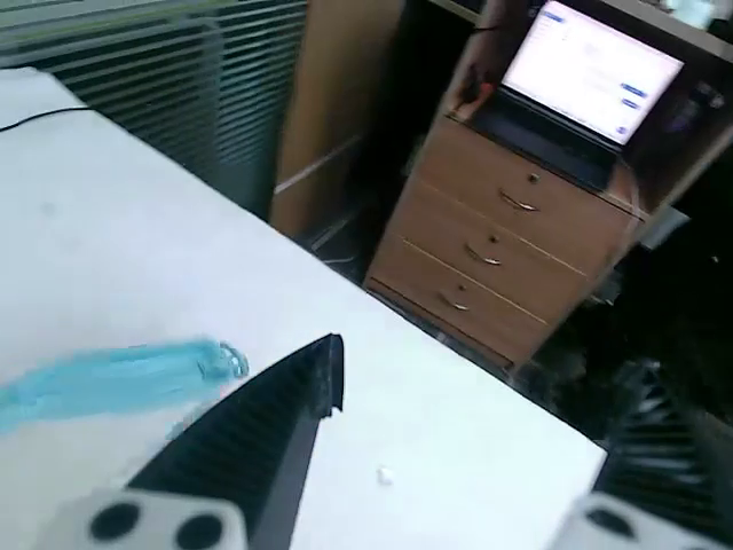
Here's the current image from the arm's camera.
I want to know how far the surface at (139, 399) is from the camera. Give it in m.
~0.406 m

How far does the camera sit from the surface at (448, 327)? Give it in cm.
~178.1 cm

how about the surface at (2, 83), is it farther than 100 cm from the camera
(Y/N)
N

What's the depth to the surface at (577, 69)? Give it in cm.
~135.3 cm

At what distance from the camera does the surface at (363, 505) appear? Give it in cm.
~40.2 cm

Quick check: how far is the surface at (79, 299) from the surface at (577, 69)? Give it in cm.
~131.9 cm

